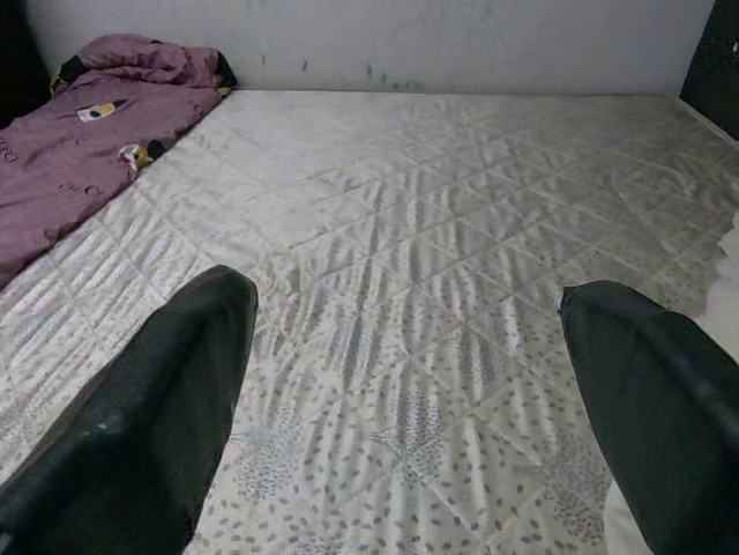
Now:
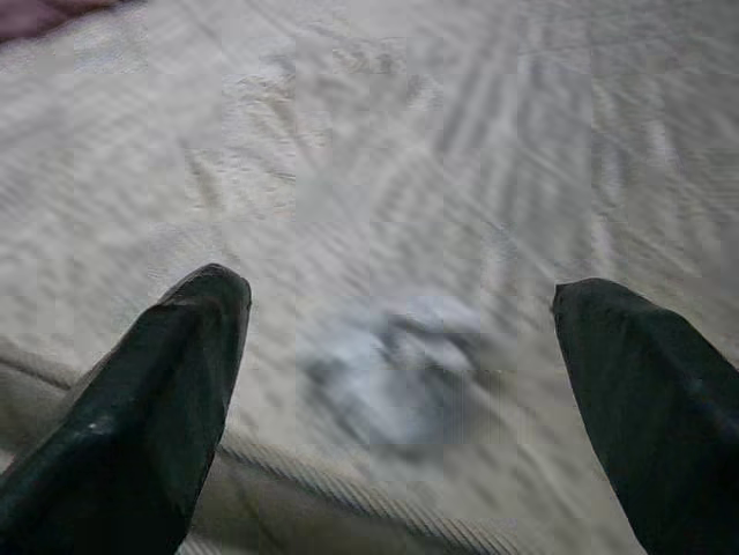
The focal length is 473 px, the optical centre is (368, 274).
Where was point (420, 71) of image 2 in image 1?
[325, 281]
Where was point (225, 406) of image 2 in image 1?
on the gripper
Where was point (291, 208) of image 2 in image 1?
[236, 473]
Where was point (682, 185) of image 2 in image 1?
[530, 372]
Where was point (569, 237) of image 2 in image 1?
[451, 452]
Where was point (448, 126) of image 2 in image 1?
[351, 346]
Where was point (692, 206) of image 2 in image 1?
[537, 394]
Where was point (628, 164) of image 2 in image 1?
[490, 358]
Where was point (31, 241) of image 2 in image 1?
out of view
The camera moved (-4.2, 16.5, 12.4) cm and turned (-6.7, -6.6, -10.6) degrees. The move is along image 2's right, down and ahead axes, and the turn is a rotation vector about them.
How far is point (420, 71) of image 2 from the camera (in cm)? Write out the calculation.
Same point in image 1: (325, 281)
Lens distortion: small
With the camera's turn undone = (325, 281) rotated by (6.7, 6.6, 10.6) degrees = (384, 223)
Parallax in y = 223 - 71 = 152 px
Pixels from centre = 223 - 274 = -51 px
Depth = (focal length × move down - pixels from centre × move ahead) / parallax = (473 × 16.5 - (-51) × 12.4) / 152 = (7804.5 - (-632.4)) / 152 = 8436.9 / 152 = 55.5 cm
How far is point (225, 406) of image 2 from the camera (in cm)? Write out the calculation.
Same point in image 1: it moves with the camera, so can't triangulate
Estimated depth ≈ 9.0 cm
